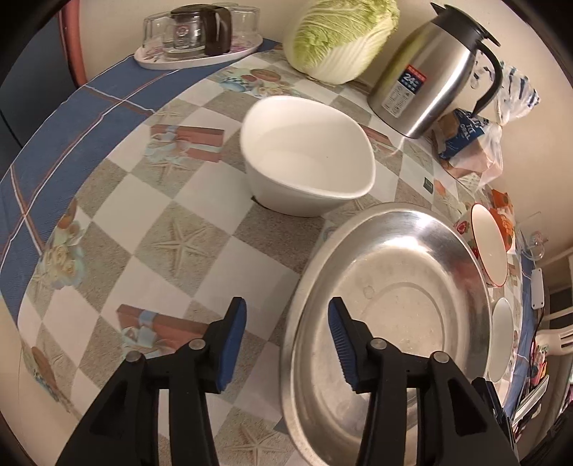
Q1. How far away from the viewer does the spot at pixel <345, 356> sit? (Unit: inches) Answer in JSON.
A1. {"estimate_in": 3.2}

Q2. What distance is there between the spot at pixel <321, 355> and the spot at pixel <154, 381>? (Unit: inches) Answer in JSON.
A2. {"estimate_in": 4.3}

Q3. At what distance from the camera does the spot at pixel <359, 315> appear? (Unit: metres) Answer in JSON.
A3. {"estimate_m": 0.153}

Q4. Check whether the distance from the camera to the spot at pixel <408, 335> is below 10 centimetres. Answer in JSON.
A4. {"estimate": false}

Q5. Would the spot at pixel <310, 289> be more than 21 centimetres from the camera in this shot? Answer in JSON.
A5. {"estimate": false}

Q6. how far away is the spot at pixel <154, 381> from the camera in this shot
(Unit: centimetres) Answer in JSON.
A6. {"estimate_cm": 6.1}

